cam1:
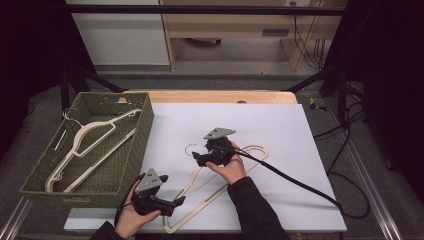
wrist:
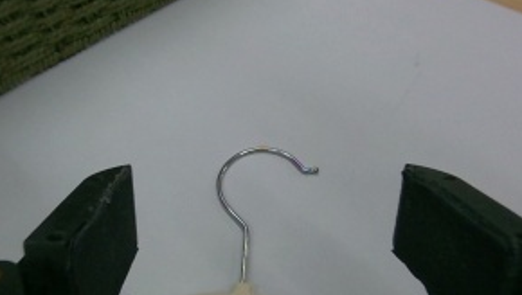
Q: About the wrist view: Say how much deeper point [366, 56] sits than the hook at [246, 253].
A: 9 cm
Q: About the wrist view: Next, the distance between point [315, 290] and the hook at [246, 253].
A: 3 cm
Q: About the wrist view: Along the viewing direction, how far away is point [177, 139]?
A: 22 cm
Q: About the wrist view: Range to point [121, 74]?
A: 25 cm
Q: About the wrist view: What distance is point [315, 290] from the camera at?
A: 17 cm
